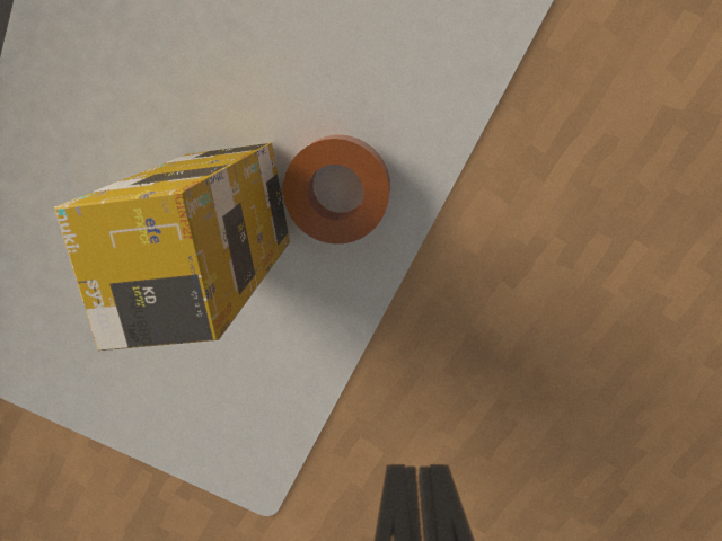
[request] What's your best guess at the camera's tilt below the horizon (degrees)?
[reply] 70°
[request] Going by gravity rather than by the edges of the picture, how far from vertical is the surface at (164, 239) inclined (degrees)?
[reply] 90°
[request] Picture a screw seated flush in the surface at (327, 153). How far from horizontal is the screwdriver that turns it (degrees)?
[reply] 90°
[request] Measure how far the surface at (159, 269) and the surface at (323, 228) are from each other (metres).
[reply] 0.13 m
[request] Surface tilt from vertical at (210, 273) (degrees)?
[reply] 0°
